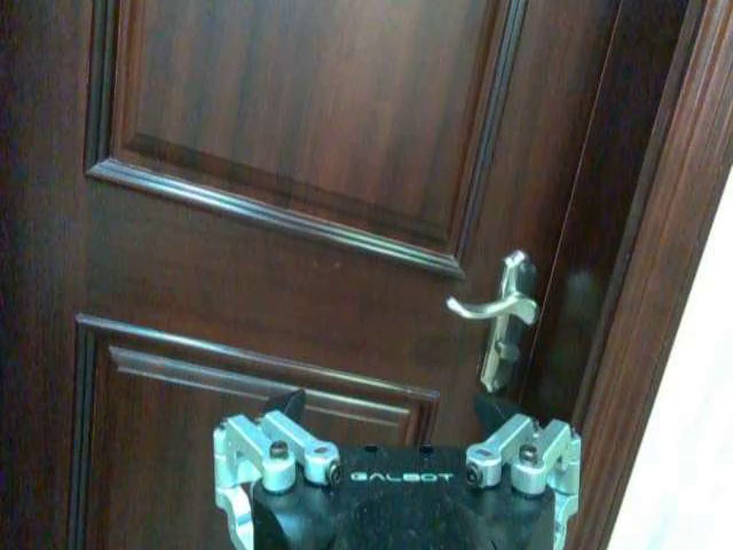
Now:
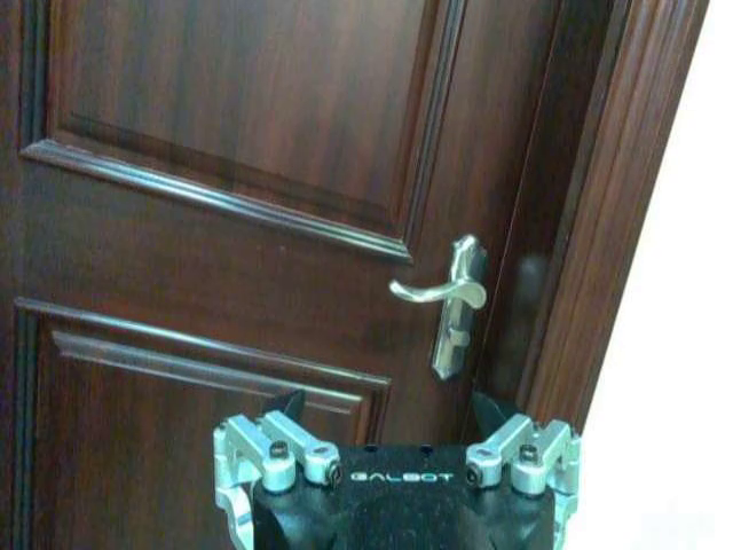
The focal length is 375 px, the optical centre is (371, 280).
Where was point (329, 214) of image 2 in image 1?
[382, 231]
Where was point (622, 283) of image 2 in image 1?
[682, 303]
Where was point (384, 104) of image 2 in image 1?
[439, 123]
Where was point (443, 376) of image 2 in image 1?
[491, 390]
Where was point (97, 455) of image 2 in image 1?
[151, 467]
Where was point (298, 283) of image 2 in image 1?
[351, 299]
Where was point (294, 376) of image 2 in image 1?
[344, 390]
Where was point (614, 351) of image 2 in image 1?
[668, 368]
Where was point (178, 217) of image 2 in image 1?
[235, 234]
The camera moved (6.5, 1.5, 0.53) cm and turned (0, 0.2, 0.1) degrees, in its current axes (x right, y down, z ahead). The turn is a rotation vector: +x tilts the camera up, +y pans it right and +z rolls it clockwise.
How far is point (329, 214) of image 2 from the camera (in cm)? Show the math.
In image 1: (382, 231)
Lens distortion: small, but non-square pixels can throw off triangulation
Depth by eye: about 46.6 cm
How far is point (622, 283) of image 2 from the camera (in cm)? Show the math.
In image 1: (682, 303)
Lens distortion: small
With the camera's turn undone = (682, 303) rotated by (0, -0.2, -0.1) degrees = (680, 302)
Disparity in x = 680 - 622 = 58 px
Pixels from centre = 680 - 371 = 309 px
Depth = (focal length * move right - pixels from centre * move ahead) / disparity = (375 * 6.5 - 309 * 0.53) / 58 = (2437.5 - 163.77) / 58 = 2273.73 / 58 = 39.2 cm
